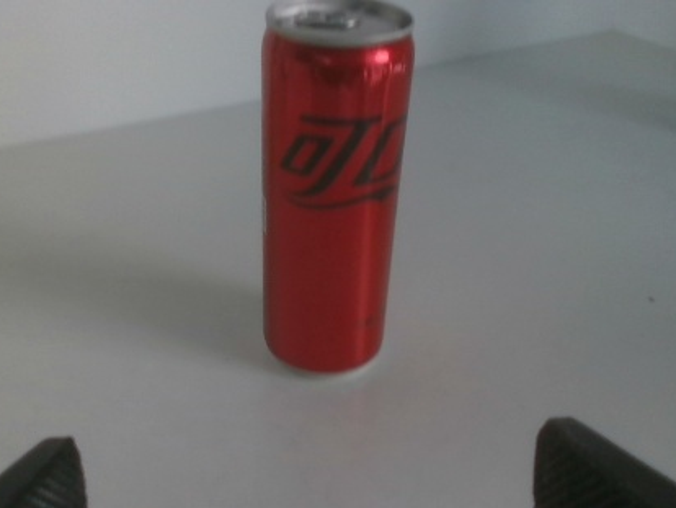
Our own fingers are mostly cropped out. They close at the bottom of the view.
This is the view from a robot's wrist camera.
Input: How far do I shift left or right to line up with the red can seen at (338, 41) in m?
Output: 0.012 to the right
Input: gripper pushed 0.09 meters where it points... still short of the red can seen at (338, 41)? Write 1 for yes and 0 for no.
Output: 1
